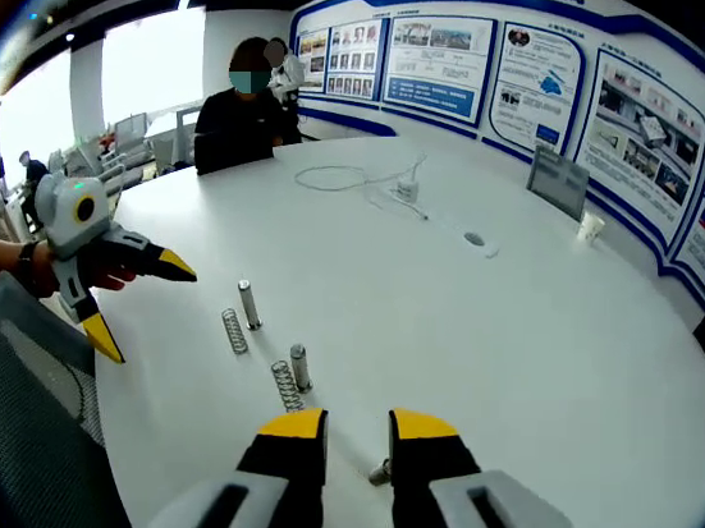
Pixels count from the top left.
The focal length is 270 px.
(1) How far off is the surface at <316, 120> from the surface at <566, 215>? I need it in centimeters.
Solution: Roughly 377.7 centimeters
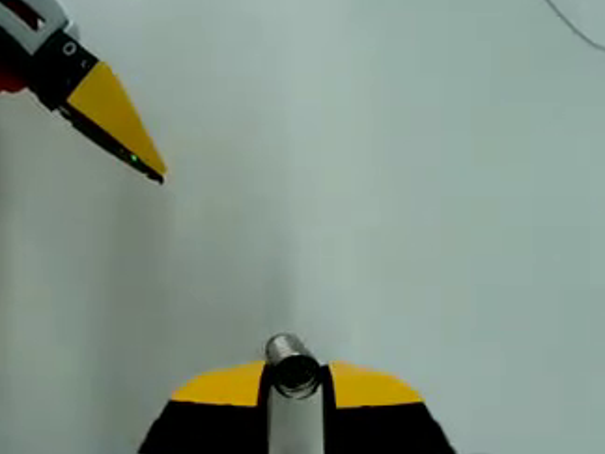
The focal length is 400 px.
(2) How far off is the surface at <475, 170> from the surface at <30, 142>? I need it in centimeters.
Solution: Roughly 26.0 centimeters
